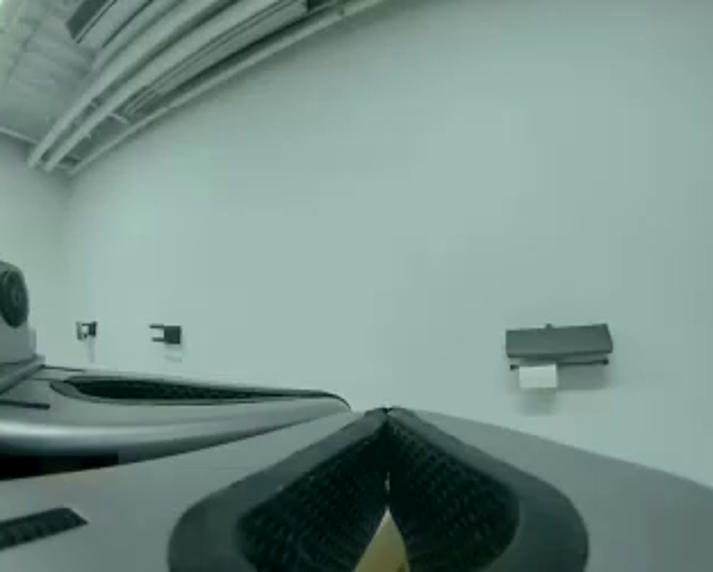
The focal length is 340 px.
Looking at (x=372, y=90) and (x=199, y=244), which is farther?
(x=199, y=244)

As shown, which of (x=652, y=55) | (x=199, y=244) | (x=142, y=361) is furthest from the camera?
(x=142, y=361)

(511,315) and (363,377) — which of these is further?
(363,377)

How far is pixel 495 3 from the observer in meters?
0.995

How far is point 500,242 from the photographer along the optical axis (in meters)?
0.978

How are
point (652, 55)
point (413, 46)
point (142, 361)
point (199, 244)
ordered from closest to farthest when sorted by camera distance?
point (652, 55) < point (413, 46) < point (199, 244) < point (142, 361)

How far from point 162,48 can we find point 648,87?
7.966 feet

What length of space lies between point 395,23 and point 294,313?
1285 millimetres

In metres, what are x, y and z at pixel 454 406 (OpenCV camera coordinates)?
(0.298, 0.381, 1.026)

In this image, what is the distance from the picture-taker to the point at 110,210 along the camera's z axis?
2.305 meters

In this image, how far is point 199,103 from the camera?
1.848 metres

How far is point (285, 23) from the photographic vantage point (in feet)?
4.674

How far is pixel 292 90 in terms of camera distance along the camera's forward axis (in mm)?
1458

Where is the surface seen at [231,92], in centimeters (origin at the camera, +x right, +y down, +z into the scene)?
(-72.2, -105.9, 170.0)

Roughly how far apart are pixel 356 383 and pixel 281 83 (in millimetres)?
1415

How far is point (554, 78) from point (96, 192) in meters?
3.304

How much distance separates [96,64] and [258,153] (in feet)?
5.717

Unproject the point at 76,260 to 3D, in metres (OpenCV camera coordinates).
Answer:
(-2.457, -0.159, 2.607)

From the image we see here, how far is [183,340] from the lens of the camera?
1.695 meters

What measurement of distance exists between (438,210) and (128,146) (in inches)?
98.48

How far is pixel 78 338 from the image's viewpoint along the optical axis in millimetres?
2286

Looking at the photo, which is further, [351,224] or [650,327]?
[351,224]

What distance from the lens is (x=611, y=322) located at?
0.811 m
